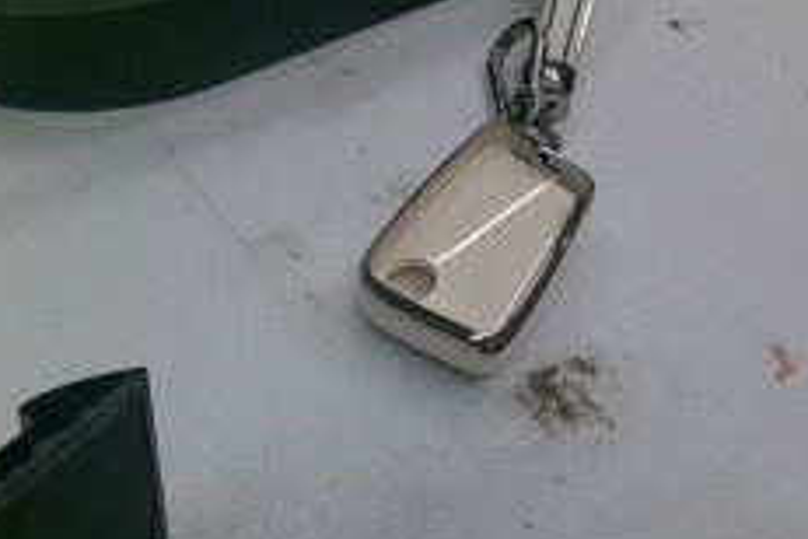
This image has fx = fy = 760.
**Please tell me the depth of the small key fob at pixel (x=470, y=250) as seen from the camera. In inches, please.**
Approximately 7.2 inches

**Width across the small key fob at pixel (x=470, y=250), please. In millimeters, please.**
Approximately 39 millimeters

